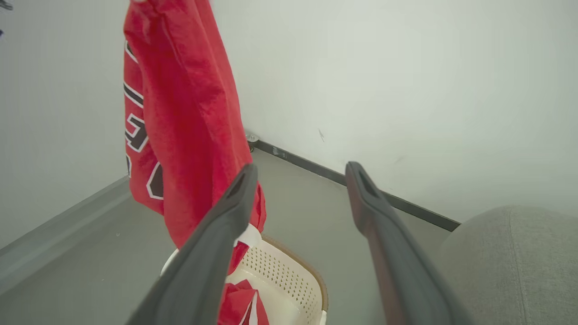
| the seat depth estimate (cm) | 29 |
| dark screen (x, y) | not found |
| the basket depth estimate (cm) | 55 |
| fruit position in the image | not found |
